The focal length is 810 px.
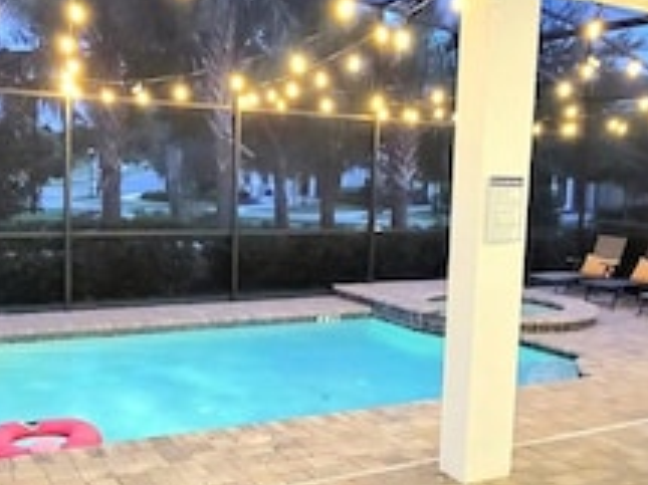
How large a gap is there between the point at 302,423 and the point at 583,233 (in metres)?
8.36

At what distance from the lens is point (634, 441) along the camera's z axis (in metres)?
4.86

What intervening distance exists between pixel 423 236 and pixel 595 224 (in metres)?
2.86

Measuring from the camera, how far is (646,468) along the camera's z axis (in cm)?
440

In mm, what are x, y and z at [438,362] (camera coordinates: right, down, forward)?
(1146, 1212, 8021)

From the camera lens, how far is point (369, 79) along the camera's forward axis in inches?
422

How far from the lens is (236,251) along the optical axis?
988 cm

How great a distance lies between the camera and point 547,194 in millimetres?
12283

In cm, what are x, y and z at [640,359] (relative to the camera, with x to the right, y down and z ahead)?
(283, 106, 717)

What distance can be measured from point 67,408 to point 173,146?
3.85 m

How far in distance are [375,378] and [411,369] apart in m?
0.45

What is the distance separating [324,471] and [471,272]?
1310 mm

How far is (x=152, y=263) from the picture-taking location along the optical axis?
370 inches

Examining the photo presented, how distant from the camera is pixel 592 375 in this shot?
6572mm

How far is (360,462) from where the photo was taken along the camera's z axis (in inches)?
173

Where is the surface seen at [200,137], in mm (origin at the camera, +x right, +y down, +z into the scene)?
(-1441, -1219, 9645)

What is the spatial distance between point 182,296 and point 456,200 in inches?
237

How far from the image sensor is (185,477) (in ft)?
13.6
